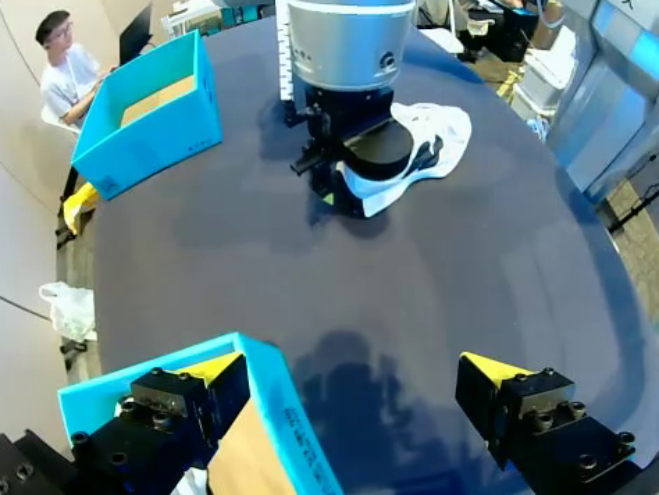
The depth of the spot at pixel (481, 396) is 8.4 centimetres.
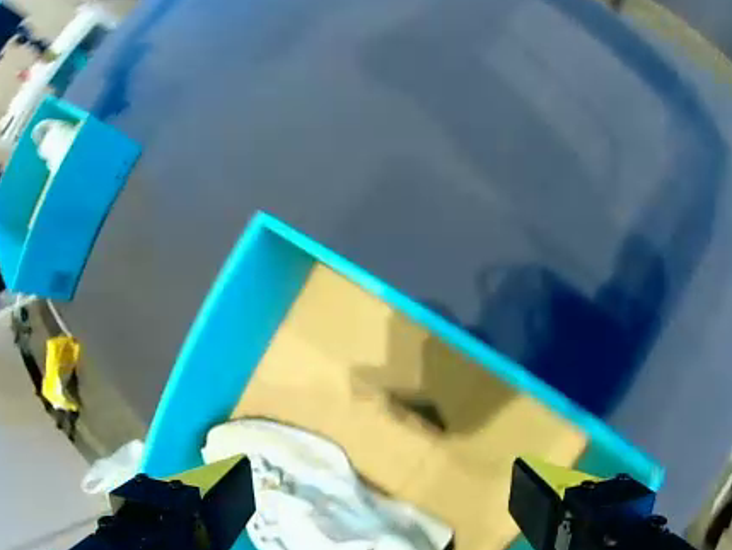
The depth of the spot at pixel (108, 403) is 137.8 centimetres.
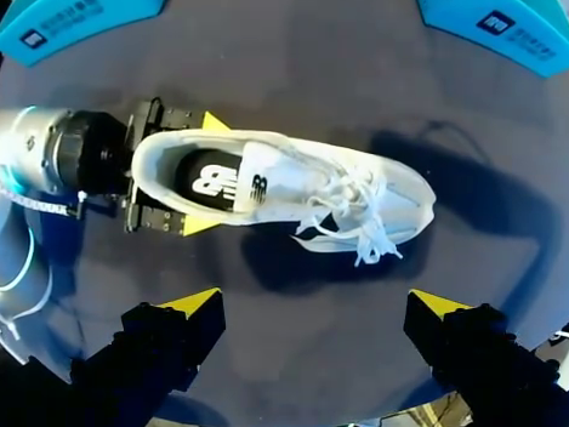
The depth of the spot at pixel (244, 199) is 18.4 centimetres.
